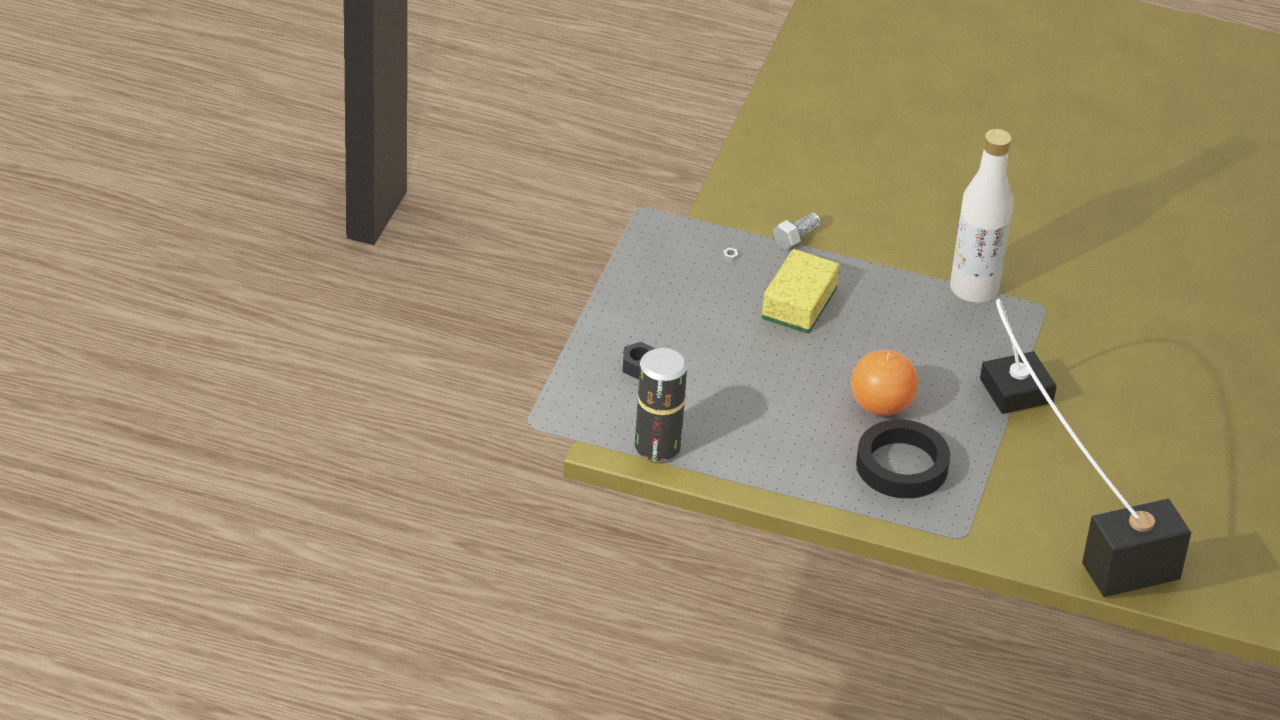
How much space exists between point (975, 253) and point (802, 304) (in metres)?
0.219

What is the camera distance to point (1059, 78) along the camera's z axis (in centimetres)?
433.2

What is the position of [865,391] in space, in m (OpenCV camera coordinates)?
(0.259, 0.036, 3.794)

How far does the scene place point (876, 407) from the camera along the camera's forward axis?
12.461ft

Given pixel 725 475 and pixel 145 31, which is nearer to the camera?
pixel 725 475

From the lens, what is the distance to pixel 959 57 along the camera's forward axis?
14.287 feet

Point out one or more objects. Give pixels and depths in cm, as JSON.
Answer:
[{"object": "sponge", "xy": [800, 291], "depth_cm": 392.7}]

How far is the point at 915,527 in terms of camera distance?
3.700 m

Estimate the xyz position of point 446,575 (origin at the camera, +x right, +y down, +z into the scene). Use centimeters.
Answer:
(-28.2, 31.4, 480.5)

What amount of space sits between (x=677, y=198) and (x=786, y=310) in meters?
1.567

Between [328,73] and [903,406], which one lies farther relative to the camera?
[328,73]

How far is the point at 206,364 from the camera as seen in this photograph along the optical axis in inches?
201.27

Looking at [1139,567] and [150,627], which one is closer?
[1139,567]

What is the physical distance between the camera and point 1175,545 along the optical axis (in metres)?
3.613

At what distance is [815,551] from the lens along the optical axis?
4.879m

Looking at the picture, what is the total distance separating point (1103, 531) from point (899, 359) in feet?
1.132

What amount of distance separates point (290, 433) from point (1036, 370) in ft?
4.998

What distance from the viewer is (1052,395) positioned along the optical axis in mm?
3851
